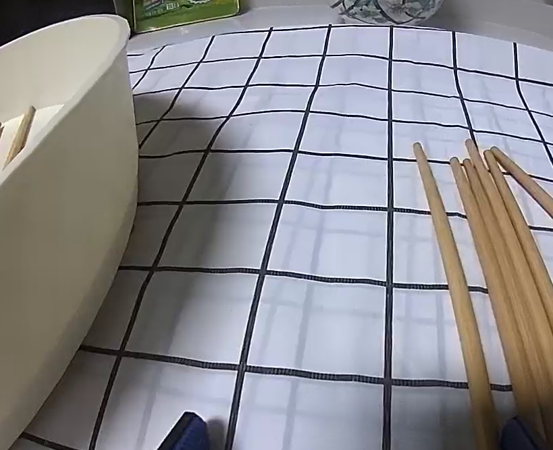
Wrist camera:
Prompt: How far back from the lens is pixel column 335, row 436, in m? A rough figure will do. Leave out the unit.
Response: 0.11

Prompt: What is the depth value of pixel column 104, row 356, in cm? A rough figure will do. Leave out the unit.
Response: 14

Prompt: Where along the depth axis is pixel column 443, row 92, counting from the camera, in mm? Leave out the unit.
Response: 249

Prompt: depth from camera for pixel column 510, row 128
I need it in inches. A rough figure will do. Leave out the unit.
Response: 9

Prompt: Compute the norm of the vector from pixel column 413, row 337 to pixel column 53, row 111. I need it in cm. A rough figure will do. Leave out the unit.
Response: 26

